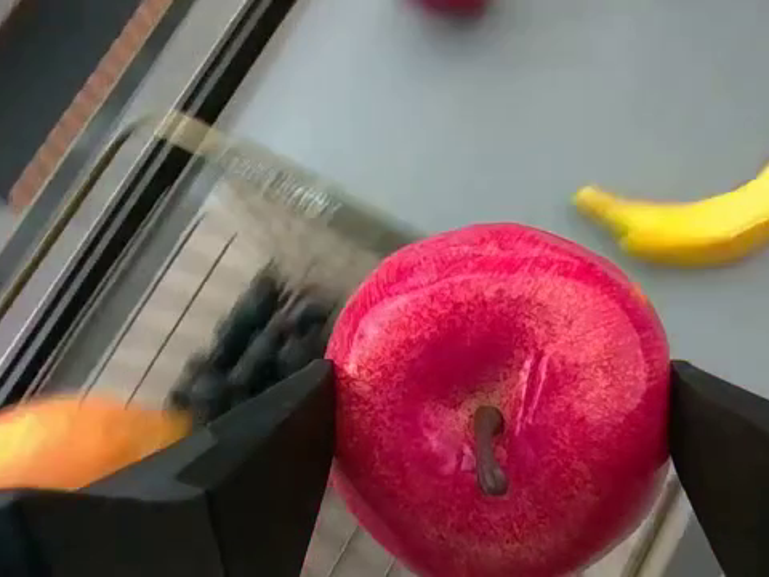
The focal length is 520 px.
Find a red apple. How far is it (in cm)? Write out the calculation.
Location: (495, 393)
Endpoints: (337, 400), (667, 400)
Size in the image = 667 - 337 = 330 px
True size ≈ 6.2 cm
Depth = focal length * true size / size in the image = 520 * 6.2 / 330 = 9.8 cm
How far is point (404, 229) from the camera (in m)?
0.349
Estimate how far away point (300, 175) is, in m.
0.370
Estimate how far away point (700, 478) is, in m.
0.089
